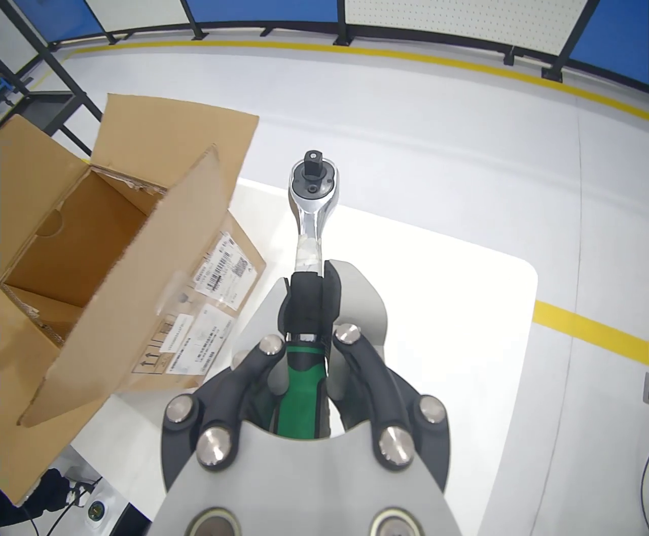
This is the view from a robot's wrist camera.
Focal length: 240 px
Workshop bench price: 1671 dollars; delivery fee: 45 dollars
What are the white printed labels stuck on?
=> The side of the cardboard box
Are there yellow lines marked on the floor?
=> Yes, there are yellow lines on the floor.
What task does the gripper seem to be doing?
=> Picking up or holding a hand tool
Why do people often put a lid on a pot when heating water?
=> A lid keeps the heat in so the water boils faster.
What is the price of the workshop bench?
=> 1671 dollars
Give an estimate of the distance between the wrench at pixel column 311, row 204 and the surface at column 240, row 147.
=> 20.4 cm
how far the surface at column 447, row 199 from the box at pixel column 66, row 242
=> 133.7 cm
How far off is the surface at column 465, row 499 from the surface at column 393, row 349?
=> 19.7 cm
